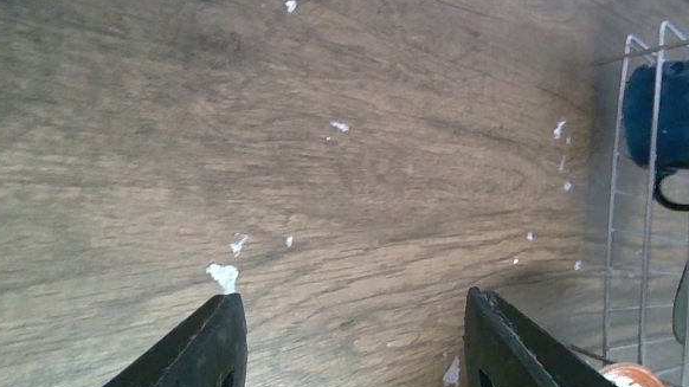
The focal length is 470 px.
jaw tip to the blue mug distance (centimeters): 34
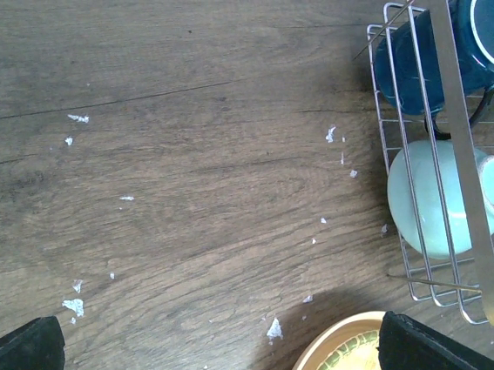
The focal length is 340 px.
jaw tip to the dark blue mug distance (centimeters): 32
